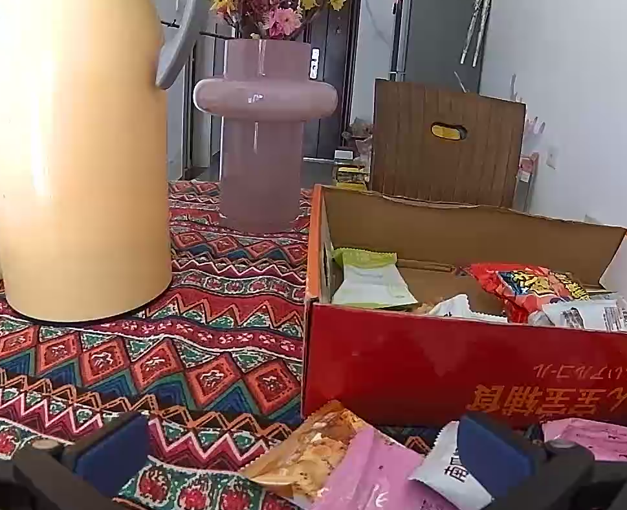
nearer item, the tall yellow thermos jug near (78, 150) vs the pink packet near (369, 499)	The pink packet.
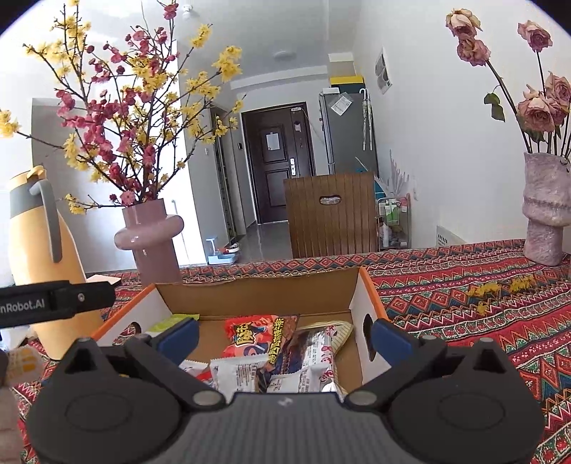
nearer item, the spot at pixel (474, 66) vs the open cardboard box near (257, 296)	The open cardboard box near (257, 296).
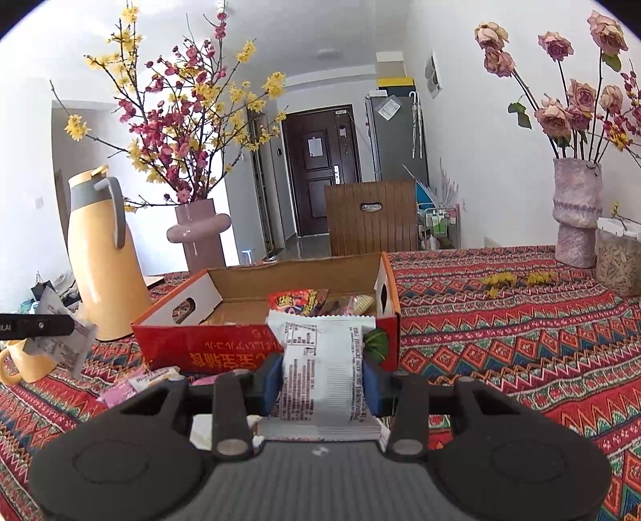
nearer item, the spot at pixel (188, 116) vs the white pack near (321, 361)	The white pack near (321, 361).
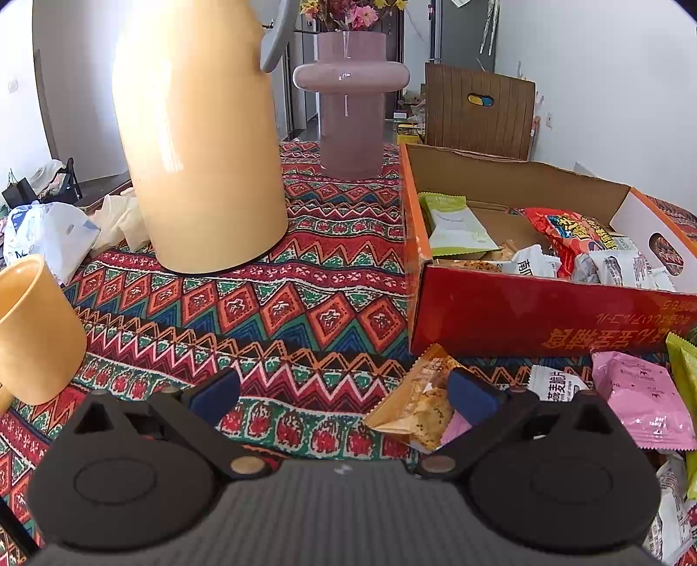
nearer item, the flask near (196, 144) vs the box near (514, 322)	The box.
